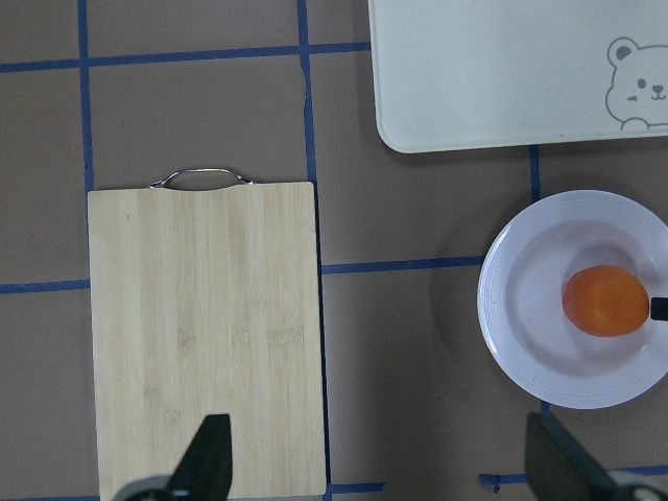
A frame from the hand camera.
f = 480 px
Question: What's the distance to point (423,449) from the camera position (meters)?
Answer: It's 0.525 m away.

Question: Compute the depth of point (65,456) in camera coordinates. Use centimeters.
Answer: Approximately 52.7 cm.

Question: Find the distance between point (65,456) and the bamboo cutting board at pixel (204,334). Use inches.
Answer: roughly 8.1 in

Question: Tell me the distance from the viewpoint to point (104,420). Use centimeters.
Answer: Maybe 52.0 cm.

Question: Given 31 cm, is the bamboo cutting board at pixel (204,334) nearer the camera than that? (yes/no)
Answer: No

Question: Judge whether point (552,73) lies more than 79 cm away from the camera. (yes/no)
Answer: No

